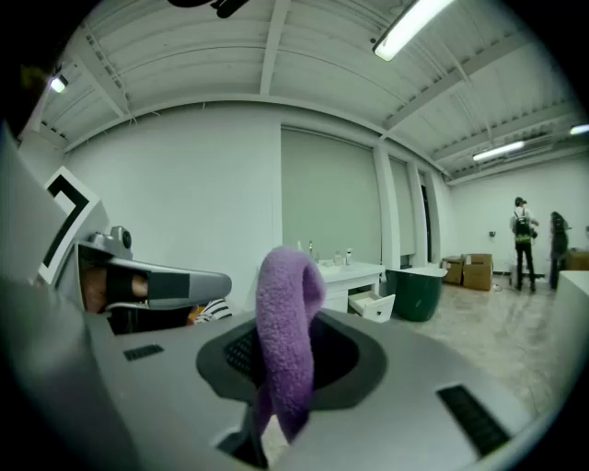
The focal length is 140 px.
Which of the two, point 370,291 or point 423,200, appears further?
point 423,200

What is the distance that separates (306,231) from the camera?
61.77 inches

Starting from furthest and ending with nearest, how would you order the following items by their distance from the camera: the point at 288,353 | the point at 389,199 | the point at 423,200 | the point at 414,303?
the point at 423,200, the point at 389,199, the point at 414,303, the point at 288,353

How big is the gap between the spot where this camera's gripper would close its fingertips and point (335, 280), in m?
0.875

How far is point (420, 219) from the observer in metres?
2.057

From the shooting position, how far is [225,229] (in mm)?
1195

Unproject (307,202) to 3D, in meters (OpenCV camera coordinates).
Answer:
(0.138, -0.396, 1.590)

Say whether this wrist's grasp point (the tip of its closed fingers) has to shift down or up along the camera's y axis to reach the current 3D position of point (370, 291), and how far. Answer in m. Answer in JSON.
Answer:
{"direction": "down", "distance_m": 0.414}

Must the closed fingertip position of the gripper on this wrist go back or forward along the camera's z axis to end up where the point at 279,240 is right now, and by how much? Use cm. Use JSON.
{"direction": "forward", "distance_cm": 121.5}

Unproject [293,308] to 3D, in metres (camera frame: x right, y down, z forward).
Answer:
(-0.001, 0.036, 0.064)

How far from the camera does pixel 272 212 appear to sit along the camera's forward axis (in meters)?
1.318

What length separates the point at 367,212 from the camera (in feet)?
6.044

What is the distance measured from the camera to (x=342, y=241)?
1.702m

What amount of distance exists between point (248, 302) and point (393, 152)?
124.86 inches

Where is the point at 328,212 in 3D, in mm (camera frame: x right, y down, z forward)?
(392, -302, 1659)

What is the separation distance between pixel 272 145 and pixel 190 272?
1.626 m

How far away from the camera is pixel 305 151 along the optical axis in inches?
63.44

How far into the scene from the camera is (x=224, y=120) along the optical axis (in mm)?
1210

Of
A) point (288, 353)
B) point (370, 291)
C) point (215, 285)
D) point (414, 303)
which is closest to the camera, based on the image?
point (288, 353)

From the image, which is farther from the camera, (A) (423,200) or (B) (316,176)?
(A) (423,200)

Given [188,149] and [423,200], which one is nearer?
[188,149]

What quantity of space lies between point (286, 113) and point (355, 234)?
71.04 inches

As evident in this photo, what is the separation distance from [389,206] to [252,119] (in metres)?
2.137

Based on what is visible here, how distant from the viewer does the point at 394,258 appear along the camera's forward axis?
174.3 cm

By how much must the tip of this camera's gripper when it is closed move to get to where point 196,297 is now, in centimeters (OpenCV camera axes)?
(-7.6, -0.2, -1.1)

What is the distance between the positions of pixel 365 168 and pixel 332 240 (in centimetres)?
127.9

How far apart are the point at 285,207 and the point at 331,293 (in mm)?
1005
